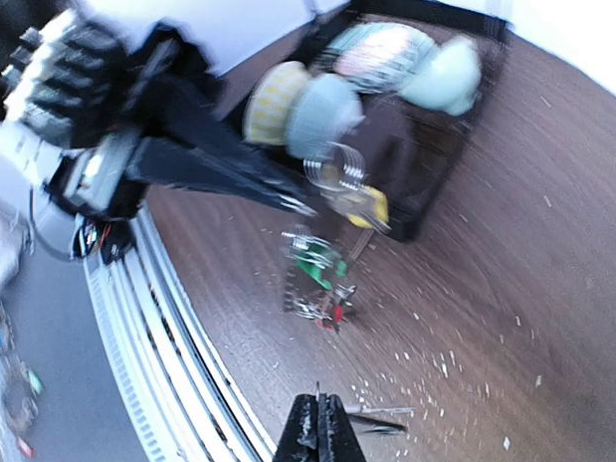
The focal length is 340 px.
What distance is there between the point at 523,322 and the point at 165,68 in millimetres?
366

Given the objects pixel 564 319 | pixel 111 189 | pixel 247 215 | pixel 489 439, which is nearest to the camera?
pixel 111 189

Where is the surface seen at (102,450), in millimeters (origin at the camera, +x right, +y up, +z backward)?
(-282, -300, -335)

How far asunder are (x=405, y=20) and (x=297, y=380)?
59.7cm

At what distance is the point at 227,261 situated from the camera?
0.415 meters

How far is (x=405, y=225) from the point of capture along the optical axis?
1.047 feet

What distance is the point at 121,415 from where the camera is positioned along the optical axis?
1.157ft

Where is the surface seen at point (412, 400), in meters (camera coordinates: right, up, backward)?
(0.100, -0.164, -0.289)

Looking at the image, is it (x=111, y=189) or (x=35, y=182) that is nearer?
(x=111, y=189)

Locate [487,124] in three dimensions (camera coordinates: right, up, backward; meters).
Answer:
(0.243, 0.144, -0.400)

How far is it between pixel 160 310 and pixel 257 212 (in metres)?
0.184

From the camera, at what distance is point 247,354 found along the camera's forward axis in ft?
1.164

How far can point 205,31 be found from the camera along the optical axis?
1.895 ft

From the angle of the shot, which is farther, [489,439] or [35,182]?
[35,182]

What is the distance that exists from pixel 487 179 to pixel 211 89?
0.332m

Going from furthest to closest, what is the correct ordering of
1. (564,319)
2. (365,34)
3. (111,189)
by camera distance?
(365,34)
(564,319)
(111,189)

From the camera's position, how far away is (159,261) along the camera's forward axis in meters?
0.447

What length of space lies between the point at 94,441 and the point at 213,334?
257mm

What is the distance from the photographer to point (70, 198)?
0.437ft

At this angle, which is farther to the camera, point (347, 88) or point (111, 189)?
point (347, 88)

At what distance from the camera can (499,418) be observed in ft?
0.834

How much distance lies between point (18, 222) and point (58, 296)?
259 millimetres

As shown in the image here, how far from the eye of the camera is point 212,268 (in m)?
0.417
